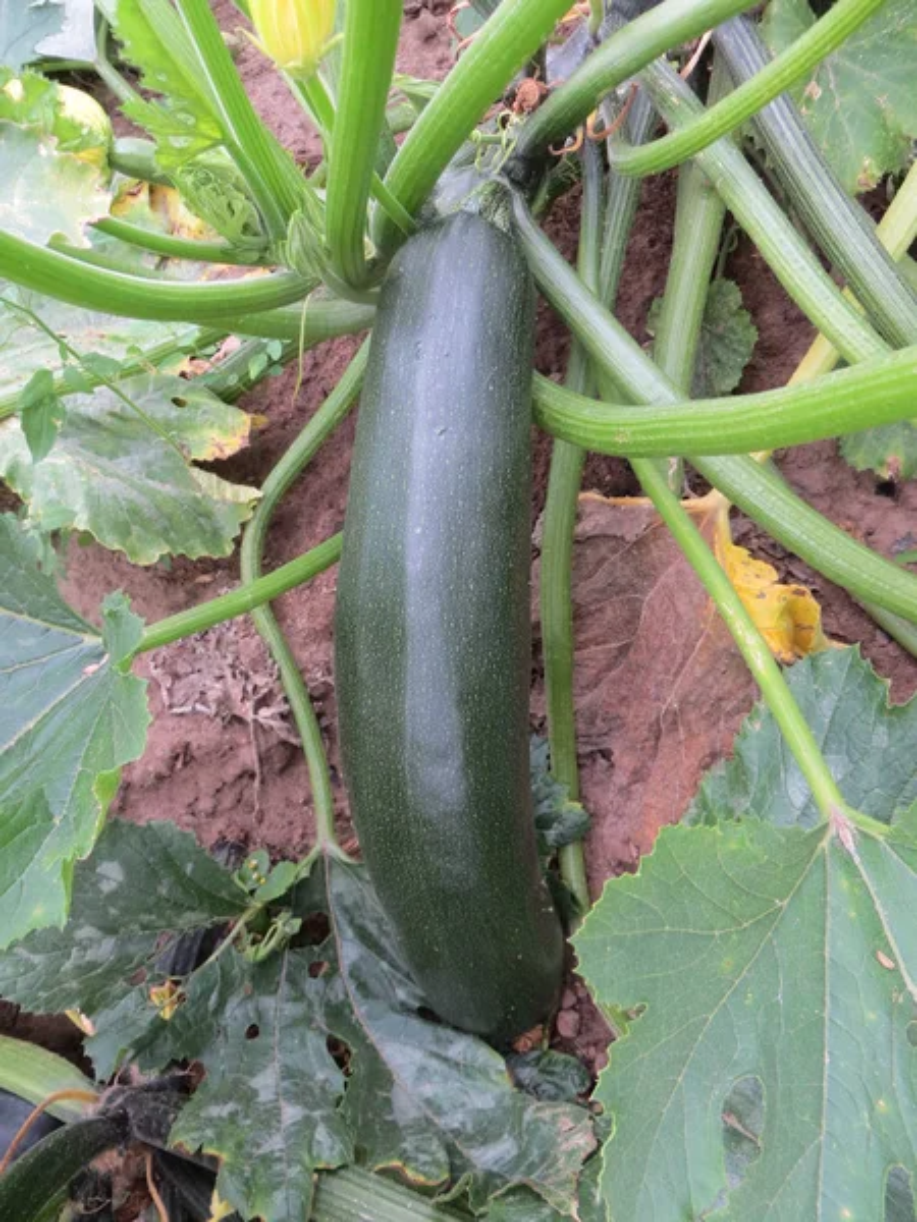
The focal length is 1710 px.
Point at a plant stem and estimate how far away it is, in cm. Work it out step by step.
Pixel: (559, 546)
Edges: (577, 901), (589, 143)
Apparent size = sqrt((589 - 577)**2 + (901 - 143)**2) = 758 px
Physical size ~ 26.8 cm
Depth = focal length * physical size / apparent size = 1710 * 26.8 / 758 = 60.5 cm
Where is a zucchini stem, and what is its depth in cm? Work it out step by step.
Pixel: (265, 614)
Edges: (318, 842), (367, 341)
Apparent size = sqrt((367 - 318)**2 + (842 - 341)**2) = 503 px
Physical size ~ 19.1 cm
Depth = focal length * physical size / apparent size = 1710 * 19.1 / 503 = 64.9 cm
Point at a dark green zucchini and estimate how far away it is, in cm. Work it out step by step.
Pixel: (447, 628)
Edges: (435, 225), (459, 1025)
Apparent size = sqrt((459 - 435)**2 + (1025 - 225)**2) = 800 px
Physical size ~ 25.0 cm
Depth = focal length * physical size / apparent size = 1710 * 25.0 / 800 = 53.4 cm
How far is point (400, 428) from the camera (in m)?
0.531
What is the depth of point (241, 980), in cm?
59.3
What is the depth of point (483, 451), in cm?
52.8
